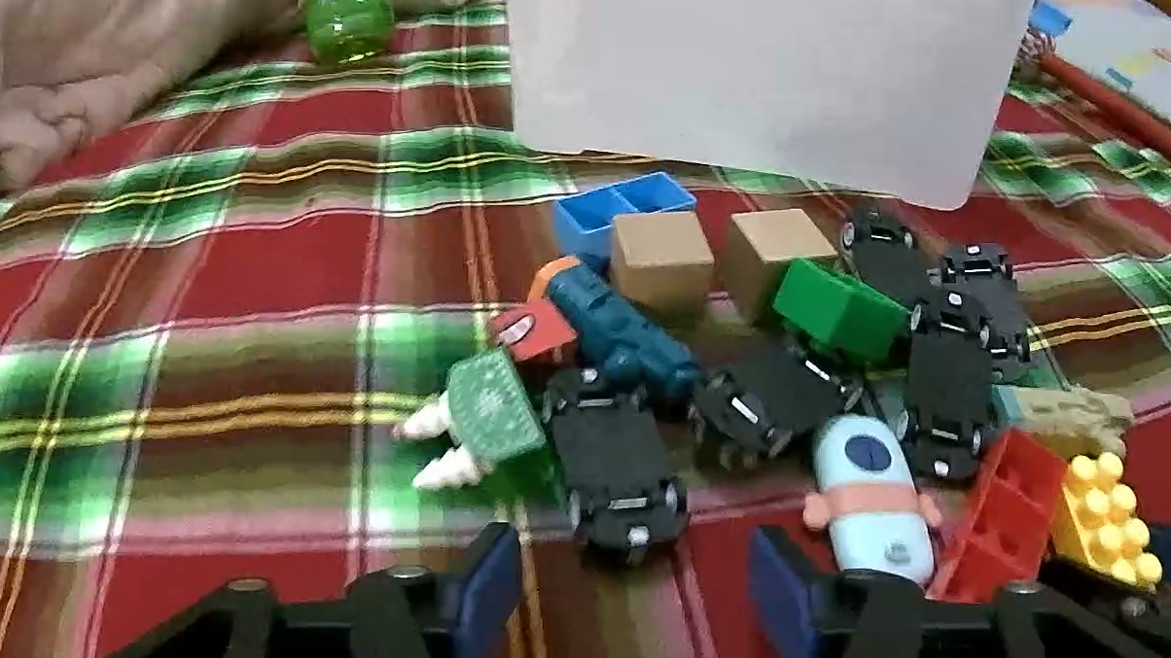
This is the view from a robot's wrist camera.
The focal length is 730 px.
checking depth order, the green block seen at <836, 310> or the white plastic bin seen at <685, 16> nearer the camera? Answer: The green block is closer to the camera.
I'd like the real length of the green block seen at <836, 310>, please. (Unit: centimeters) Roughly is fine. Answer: I'd say 4 centimeters.
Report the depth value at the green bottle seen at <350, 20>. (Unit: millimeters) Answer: 427 millimeters or so.
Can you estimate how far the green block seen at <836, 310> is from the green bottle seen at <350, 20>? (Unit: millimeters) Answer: About 400 millimeters.
